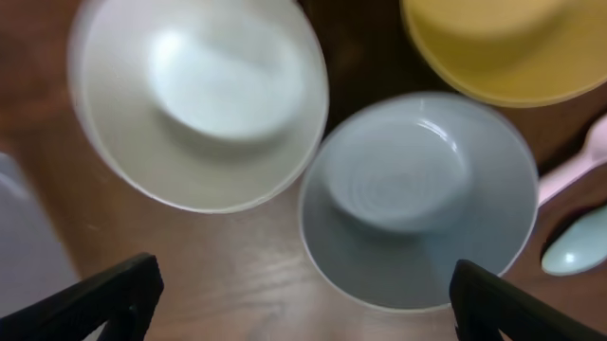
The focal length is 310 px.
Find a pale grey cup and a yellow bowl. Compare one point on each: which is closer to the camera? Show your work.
Pale grey cup: at (418, 200), depth: about 20.3 cm
Yellow bowl: at (527, 66), depth: about 16.7 cm
Depths: 16.7 < 20.3
Closer to the camera: yellow bowl
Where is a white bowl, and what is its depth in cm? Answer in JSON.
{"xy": [199, 84], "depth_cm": 18.9}
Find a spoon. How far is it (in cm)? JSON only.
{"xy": [576, 252], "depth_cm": 20.1}
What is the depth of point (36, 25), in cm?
18.2
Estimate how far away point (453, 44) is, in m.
0.18
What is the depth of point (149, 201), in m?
0.21
